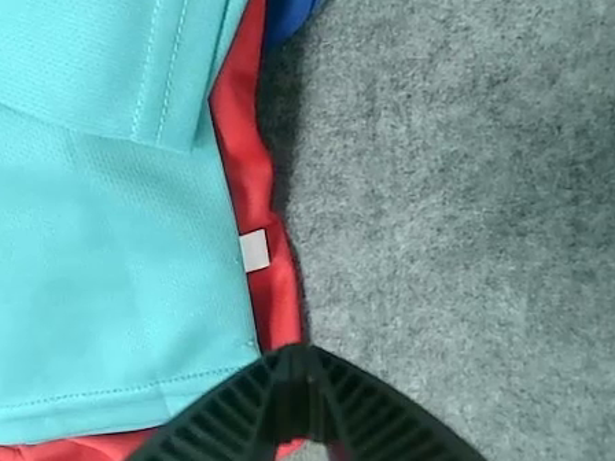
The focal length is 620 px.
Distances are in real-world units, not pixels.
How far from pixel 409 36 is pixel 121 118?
3.99 inches

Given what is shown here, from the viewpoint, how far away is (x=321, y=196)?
0.23 metres

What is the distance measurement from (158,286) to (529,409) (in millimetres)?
130

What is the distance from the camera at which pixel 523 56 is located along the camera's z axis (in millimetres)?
204

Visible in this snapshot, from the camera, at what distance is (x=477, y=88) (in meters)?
0.21

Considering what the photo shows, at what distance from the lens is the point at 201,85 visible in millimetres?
177

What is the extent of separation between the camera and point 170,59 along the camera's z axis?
6.82 inches

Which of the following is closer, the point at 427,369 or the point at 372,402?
the point at 372,402

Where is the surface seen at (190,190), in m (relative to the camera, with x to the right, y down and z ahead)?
(-0.036, -0.013, 0.196)

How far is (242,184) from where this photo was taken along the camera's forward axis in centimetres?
20.7

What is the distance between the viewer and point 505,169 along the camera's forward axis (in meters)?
0.20

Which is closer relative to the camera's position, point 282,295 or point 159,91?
point 159,91

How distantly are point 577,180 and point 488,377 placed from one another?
72mm

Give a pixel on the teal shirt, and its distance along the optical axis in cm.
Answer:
(58, 198), 19.0 cm

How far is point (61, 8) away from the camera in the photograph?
0.17 metres

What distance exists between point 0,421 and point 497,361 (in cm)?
17.9

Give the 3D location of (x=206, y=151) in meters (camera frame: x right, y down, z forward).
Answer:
(-0.031, -0.024, 0.194)

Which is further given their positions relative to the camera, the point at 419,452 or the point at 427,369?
the point at 427,369
